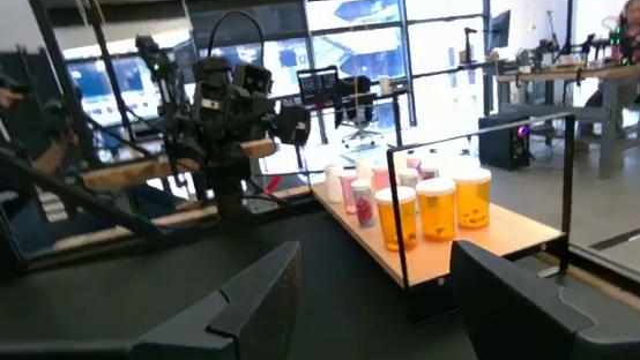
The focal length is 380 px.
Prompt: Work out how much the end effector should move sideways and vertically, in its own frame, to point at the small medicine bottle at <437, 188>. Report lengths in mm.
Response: 89 millimeters right; 87 millimeters down.

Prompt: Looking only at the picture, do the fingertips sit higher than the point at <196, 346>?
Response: Yes.

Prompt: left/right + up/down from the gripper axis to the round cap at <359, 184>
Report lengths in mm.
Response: 3 millimeters right; 121 millimeters down.

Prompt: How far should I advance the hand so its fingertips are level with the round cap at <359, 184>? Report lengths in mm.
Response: 424 millimeters.

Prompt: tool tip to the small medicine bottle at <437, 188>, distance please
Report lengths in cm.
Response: 33 centimeters.

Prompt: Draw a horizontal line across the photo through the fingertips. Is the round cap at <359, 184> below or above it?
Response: Above.

